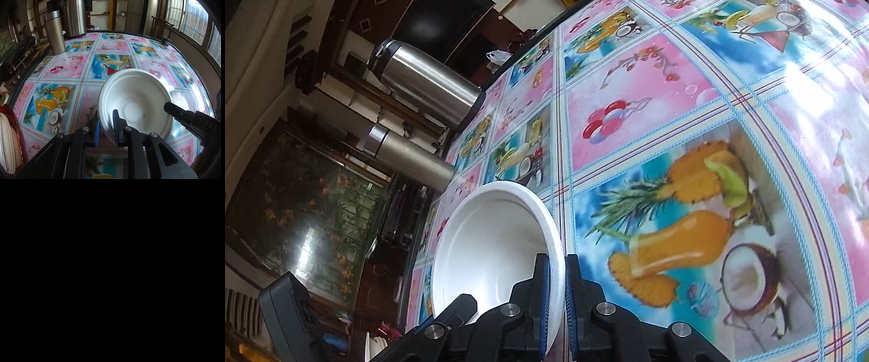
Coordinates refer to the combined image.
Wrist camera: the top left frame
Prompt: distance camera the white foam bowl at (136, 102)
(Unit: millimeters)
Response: 153

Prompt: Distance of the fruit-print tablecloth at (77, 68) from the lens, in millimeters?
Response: 224

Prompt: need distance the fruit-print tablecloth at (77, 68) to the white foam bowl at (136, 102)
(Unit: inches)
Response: 6.9

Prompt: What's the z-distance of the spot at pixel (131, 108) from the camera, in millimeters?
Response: 148

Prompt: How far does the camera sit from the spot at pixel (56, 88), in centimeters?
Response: 18.2

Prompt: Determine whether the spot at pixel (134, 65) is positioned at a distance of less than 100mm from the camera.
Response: No

